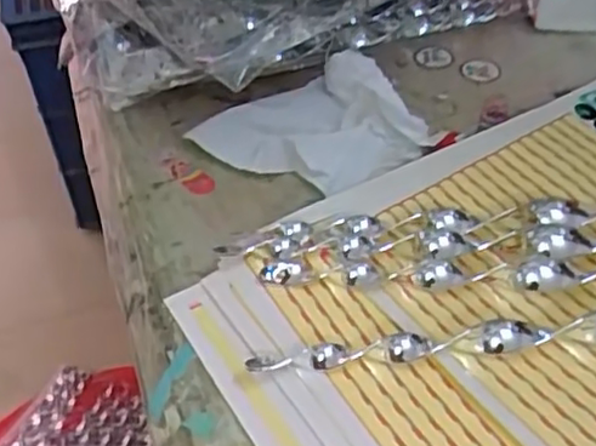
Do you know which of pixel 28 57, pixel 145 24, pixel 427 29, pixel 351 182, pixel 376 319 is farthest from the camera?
pixel 28 57

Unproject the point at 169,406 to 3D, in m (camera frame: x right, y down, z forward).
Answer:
(-0.058, 0.083, 0.346)

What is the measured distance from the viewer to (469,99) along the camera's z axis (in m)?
0.520

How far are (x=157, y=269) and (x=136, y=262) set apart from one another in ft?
0.046

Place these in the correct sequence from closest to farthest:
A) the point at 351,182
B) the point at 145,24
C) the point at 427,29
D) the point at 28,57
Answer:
the point at 351,182 < the point at 145,24 < the point at 427,29 < the point at 28,57

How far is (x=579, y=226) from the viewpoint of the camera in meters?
0.390

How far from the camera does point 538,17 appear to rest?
1.843 feet

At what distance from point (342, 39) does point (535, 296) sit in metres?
0.250

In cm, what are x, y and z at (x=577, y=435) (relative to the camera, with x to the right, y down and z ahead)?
(11.6, 8.8, 32.1)

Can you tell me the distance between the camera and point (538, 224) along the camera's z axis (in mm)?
385

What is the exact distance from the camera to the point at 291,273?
380 mm

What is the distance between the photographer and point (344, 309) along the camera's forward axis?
376mm

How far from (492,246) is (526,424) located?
0.306 feet

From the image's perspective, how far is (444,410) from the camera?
13.14 inches

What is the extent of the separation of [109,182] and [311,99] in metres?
0.146

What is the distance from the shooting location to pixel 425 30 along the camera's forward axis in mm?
564

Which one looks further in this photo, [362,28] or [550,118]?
[362,28]

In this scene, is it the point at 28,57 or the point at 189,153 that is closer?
the point at 189,153

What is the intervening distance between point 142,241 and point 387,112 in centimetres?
16.5

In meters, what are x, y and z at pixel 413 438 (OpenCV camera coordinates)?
(0.048, 0.090, 0.323)

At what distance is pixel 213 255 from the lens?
1.351 feet

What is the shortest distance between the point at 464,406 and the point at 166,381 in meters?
0.136

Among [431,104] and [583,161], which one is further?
[431,104]
